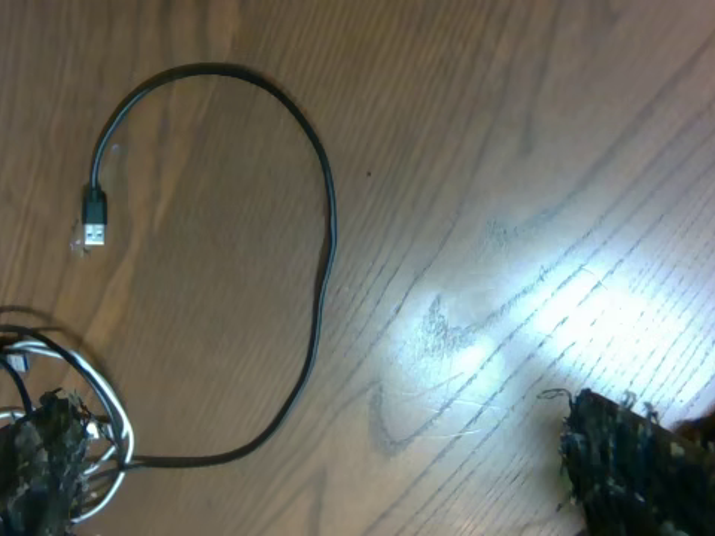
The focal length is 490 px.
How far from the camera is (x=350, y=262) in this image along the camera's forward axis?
1.011 ft

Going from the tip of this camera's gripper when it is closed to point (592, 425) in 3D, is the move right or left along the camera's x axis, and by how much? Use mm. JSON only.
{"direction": "right", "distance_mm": 51}

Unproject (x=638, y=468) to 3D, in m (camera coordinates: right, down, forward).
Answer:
(0.043, 0.031, 0.078)

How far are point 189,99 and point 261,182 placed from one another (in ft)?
0.21

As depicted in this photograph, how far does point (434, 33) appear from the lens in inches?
10.40

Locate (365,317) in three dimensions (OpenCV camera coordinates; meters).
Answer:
(0.005, 0.033, 0.320)

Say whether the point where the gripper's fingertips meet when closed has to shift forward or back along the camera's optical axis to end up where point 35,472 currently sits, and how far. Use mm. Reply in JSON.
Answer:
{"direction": "back", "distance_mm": 20}

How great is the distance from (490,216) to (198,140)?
0.595 feet

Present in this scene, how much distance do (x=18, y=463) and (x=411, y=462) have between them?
1.052 ft

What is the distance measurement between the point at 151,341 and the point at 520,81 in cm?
28.7

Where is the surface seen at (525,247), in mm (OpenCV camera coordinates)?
(101, -12, 302)

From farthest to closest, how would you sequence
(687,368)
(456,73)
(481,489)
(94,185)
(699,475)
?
(481,489)
(687,368)
(94,185)
(456,73)
(699,475)

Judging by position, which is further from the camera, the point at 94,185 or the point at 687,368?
the point at 687,368

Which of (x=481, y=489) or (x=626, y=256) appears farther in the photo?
(x=481, y=489)

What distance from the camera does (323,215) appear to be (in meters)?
0.30

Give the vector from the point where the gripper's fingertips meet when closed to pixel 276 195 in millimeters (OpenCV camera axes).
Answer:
(-42, -79, 200)

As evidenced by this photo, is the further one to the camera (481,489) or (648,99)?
(481,489)

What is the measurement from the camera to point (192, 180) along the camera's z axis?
293mm

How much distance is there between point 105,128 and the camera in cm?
28.3

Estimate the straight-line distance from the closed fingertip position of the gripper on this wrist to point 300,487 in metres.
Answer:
0.31

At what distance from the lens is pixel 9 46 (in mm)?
268

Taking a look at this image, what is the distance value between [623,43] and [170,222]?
277 millimetres

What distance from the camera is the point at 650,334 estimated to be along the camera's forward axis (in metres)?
0.32

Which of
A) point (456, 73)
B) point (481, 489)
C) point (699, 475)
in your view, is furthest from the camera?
point (481, 489)

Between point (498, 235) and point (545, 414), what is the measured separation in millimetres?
133

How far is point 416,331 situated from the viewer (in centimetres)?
32.2

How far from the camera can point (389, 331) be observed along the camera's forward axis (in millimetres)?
323
